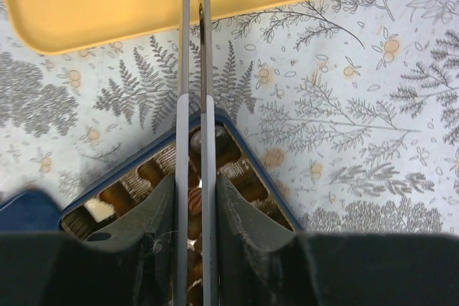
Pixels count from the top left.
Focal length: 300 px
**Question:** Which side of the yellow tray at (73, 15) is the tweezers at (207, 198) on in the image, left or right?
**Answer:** right

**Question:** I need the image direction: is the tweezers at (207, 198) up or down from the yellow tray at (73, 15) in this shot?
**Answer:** down

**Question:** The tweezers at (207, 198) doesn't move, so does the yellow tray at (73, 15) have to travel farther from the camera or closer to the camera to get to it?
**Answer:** closer

